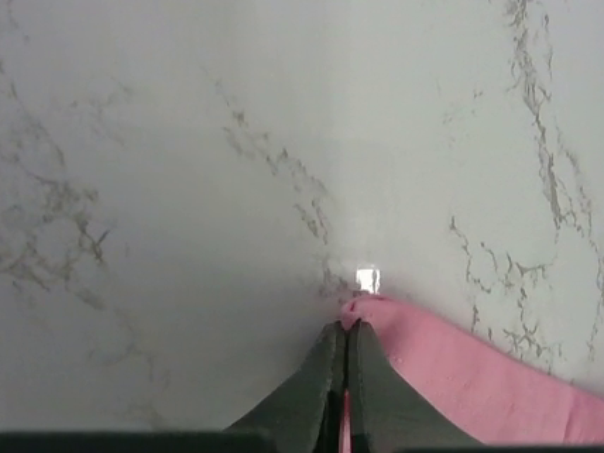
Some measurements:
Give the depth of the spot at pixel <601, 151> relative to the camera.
209 millimetres from the camera.
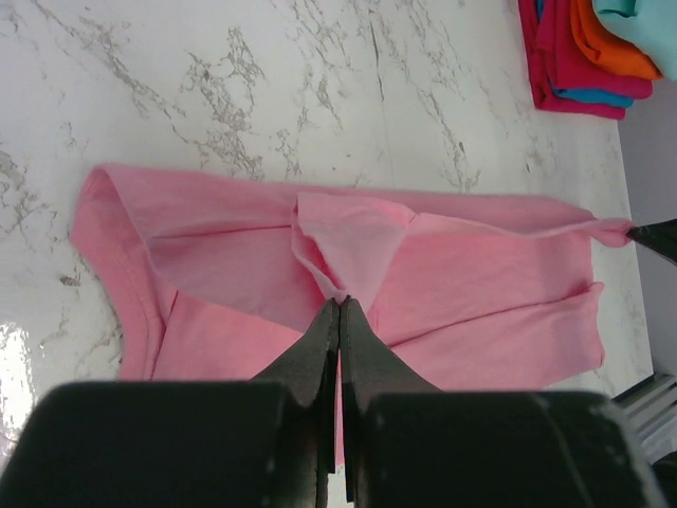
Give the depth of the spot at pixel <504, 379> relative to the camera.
502 millimetres from the camera.
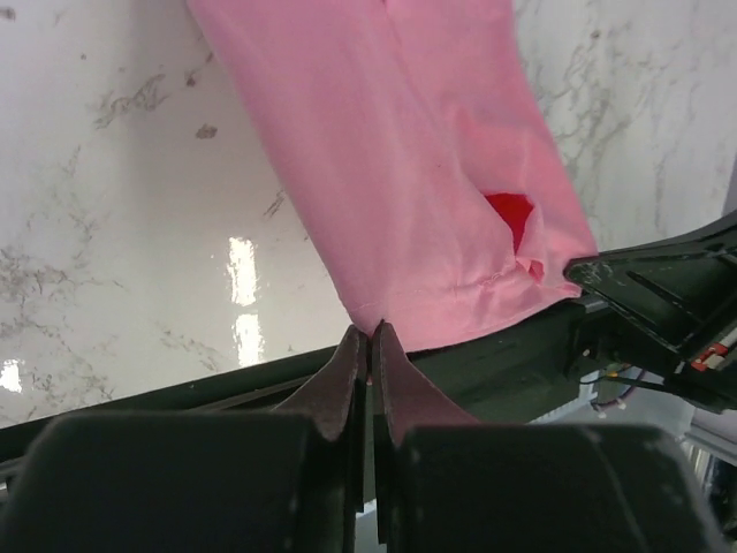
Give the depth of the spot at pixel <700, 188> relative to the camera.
562 millimetres from the camera.
